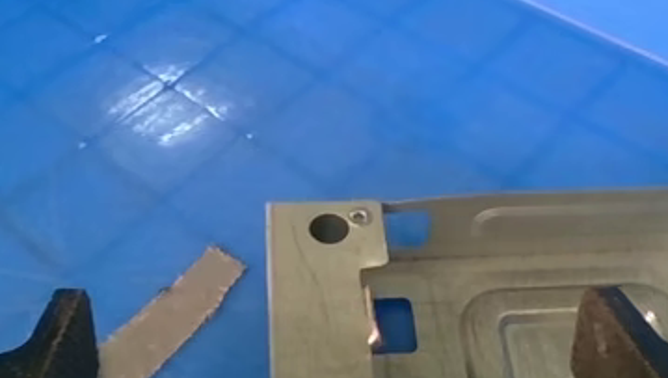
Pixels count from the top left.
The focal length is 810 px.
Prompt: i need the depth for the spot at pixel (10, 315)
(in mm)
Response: 186 mm

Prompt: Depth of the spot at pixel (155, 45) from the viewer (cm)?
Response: 24.6 cm

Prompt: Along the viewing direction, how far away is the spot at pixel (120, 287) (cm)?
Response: 19.0 cm

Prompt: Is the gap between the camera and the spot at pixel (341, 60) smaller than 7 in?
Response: no

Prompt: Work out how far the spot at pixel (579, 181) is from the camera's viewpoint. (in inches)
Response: 8.4 in

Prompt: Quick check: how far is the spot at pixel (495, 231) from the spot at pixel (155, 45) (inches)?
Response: 4.7 in

